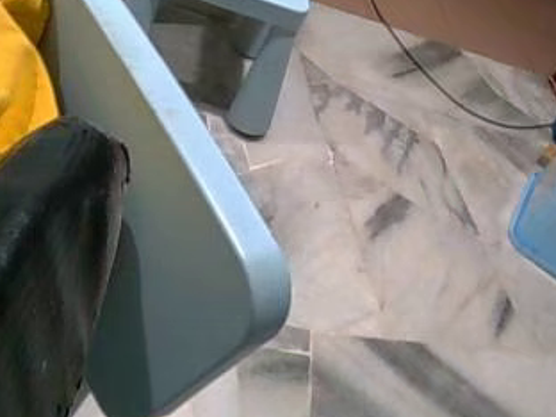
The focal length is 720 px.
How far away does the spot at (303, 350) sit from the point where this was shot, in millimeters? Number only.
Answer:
1120
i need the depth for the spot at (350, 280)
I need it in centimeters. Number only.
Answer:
123
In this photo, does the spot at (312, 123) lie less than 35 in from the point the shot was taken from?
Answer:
No
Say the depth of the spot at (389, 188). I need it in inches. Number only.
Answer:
55
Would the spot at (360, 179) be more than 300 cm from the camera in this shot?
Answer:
No
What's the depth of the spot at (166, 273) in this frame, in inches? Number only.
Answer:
16
